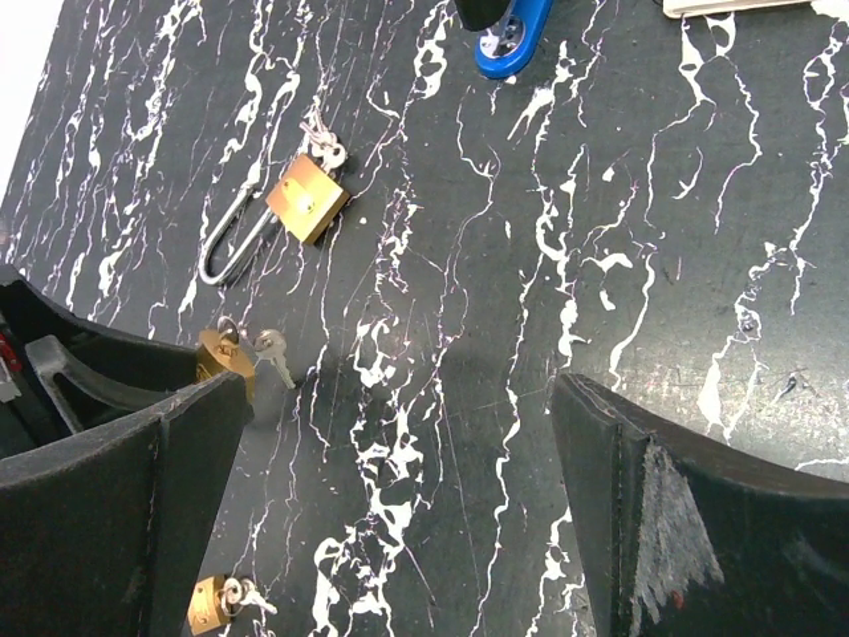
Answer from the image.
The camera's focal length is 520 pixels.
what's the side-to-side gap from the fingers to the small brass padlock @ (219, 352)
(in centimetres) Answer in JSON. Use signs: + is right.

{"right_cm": -10.8}

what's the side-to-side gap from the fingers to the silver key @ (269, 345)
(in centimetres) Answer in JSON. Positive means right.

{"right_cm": -9.1}

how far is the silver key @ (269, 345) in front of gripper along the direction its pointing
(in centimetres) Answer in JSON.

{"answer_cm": 12.4}

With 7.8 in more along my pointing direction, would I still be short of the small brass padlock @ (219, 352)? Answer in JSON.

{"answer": false}

